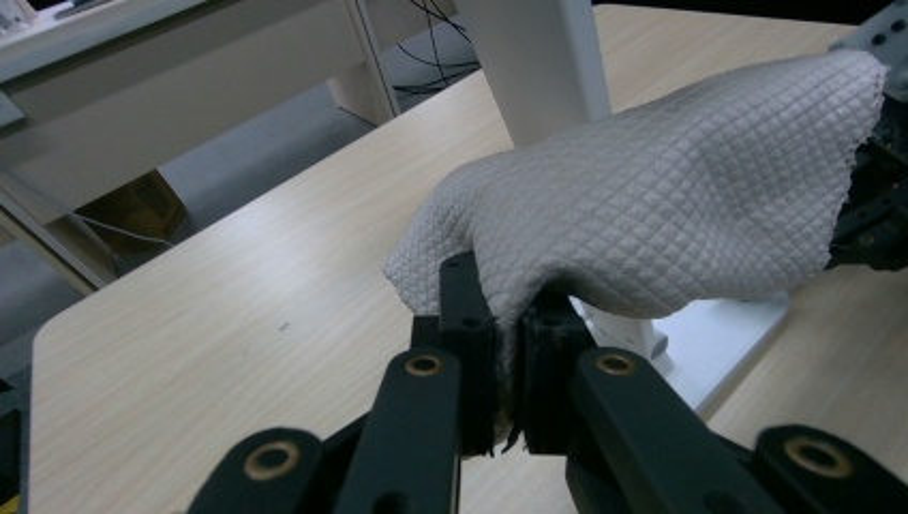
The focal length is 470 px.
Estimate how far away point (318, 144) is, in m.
2.090
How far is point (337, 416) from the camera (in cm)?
29.0
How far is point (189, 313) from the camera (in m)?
0.396
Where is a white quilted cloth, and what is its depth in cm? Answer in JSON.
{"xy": [667, 208], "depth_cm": 8.4}
